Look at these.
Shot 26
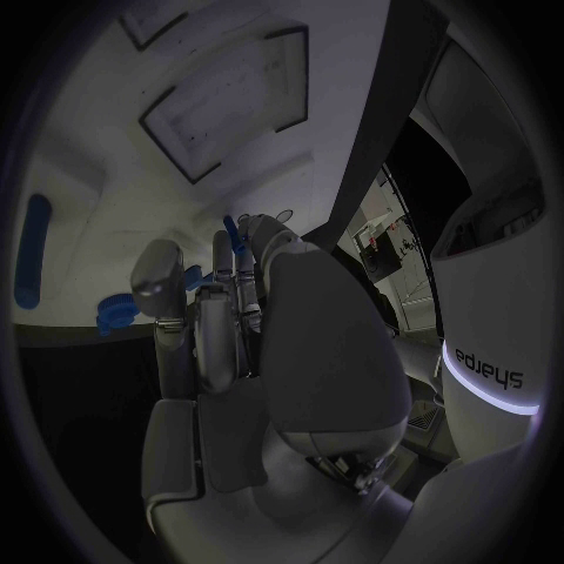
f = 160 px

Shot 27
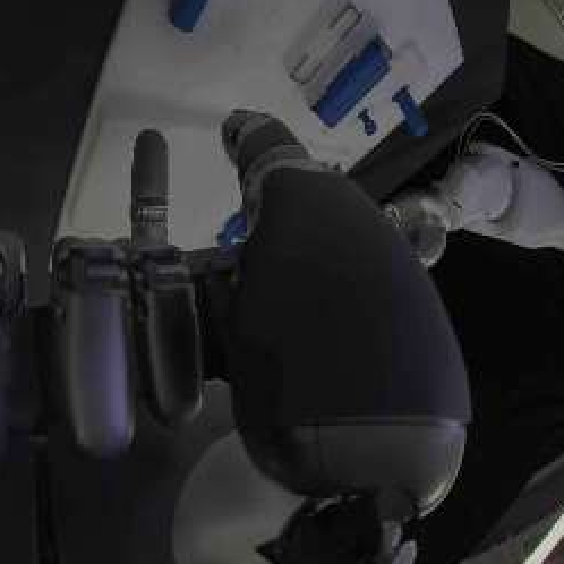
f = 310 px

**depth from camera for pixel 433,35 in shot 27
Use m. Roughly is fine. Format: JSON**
{"answer_m": 0.24}

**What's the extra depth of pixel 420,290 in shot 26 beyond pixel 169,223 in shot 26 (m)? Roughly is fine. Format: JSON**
{"answer_m": 2.27}

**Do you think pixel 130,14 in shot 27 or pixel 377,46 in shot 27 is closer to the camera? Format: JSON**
{"answer": "pixel 130,14 in shot 27"}

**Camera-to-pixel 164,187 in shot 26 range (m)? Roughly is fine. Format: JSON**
{"answer_m": 0.08}

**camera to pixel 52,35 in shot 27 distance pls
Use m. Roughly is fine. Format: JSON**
{"answer_m": 0.09}

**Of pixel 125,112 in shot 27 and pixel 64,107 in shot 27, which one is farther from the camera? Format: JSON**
{"answer": "pixel 125,112 in shot 27"}

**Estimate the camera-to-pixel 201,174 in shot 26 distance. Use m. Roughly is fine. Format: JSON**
{"answer_m": 0.07}

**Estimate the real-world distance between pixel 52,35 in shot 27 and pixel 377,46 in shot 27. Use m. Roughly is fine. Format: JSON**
{"answer_m": 0.19}

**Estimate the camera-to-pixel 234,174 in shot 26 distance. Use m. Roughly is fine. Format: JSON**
{"answer_m": 0.10}

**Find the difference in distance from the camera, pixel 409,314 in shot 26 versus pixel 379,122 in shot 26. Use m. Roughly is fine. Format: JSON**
{"answer_m": 2.61}

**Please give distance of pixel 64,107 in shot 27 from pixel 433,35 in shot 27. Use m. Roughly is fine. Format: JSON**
{"answer_m": 0.31}

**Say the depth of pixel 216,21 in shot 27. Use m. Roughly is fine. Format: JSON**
{"answer_m": 0.13}

